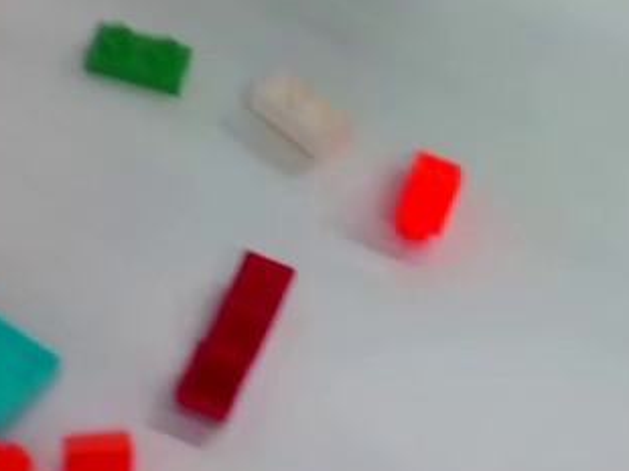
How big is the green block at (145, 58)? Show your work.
True span ≈ 3.0 cm
Edge pixels: (91, 44), (185, 70)
Apparent span = sqrt((185 - 91)^2 + (70 - 44)^2) = 98 px
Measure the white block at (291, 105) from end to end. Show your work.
True span ≈ 3.4 cm
Edge pixels: (262, 82), (339, 144)
Apparent span = sqrt((339 - 262)^2 + (144 - 82)^2) = 99 px
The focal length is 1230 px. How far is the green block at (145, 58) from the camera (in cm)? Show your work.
Distance from the camera = focal length * true span / apparent span = 1230 * 3.0 / 98 = 37.7 cm
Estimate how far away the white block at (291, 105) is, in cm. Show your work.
Distance from the camera = focal length * true span / apparent span = 1230 * 3.4 / 99 = 42.2 cm
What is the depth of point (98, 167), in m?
0.37
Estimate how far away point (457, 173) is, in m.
0.37
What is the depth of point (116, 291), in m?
0.34
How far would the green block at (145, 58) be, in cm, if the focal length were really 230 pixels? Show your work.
Distance from the camera = focal length * true span / apparent span = 230 * 3.0 / 98 = 7.0 cm
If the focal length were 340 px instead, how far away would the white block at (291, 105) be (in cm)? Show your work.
Distance from the camera = focal length * true span / apparent span = 340 * 3.4 / 99 = 11.7 cm
